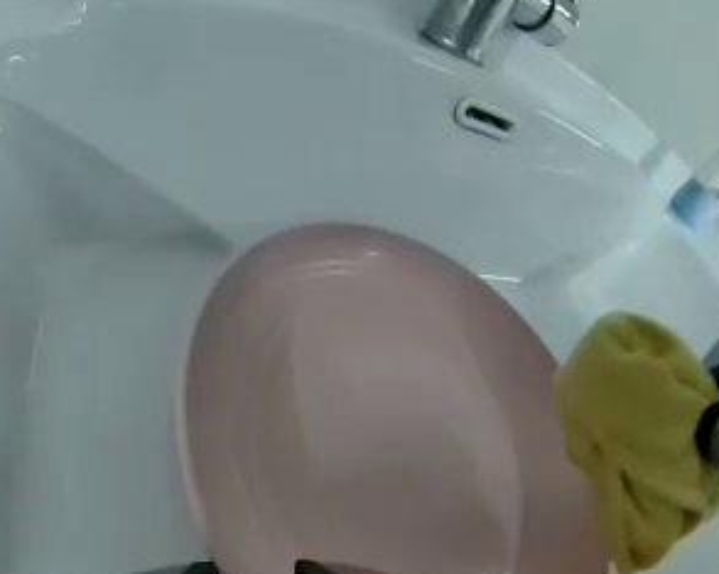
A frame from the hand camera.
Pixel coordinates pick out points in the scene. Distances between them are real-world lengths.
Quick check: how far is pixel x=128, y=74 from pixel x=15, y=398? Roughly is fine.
approx. 153 mm
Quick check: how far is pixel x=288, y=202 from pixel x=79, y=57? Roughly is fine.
approx. 129 mm
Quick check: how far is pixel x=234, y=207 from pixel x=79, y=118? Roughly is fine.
approx. 92 mm
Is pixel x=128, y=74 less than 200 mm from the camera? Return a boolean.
true
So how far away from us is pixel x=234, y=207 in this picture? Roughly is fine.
approx. 204 mm
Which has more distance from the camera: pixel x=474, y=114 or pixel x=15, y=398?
pixel x=474, y=114
